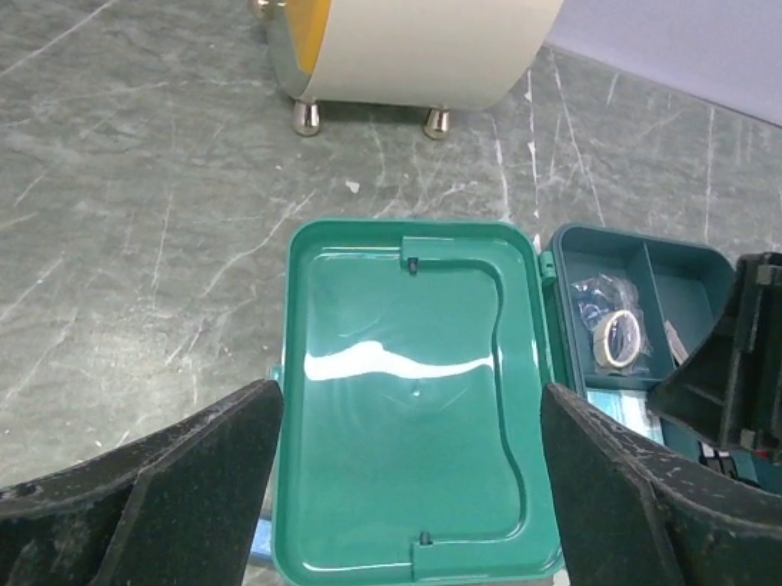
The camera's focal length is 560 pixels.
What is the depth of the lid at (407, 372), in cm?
33.2
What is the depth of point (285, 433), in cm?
31.0
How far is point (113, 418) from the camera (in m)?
0.35
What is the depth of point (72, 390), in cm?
34.7
